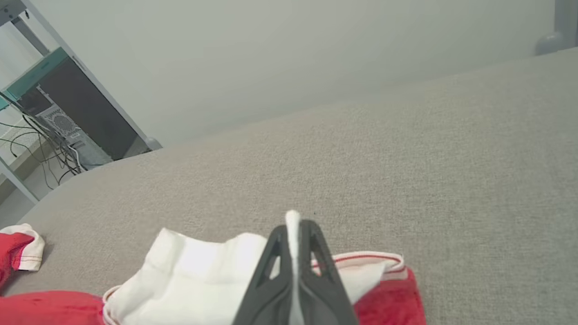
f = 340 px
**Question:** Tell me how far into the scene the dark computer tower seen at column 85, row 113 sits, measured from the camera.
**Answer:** 128.0 cm

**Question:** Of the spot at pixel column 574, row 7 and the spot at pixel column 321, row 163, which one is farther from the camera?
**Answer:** the spot at pixel column 574, row 7

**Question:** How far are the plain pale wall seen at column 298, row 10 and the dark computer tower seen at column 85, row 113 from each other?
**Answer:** 103.0 cm

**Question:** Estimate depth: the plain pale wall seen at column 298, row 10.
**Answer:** 61.1 cm

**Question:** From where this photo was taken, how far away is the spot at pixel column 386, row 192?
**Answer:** 26.2 cm

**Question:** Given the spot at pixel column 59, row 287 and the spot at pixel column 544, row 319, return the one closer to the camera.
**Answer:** the spot at pixel column 544, row 319

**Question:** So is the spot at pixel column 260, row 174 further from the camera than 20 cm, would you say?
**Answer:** yes

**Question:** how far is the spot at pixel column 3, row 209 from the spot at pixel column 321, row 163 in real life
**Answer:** 196.5 cm

